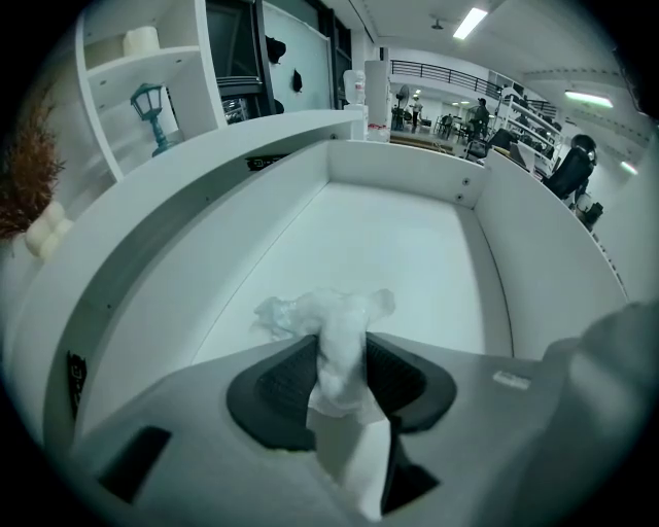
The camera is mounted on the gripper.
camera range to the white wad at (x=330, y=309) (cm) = 11.1
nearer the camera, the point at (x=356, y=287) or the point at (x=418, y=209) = point at (x=356, y=287)
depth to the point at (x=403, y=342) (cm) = 8.5
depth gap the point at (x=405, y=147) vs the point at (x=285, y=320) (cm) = 9.0
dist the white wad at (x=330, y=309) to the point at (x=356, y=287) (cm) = 4.5
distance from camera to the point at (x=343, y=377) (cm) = 9.5
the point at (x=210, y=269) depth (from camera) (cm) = 10.9
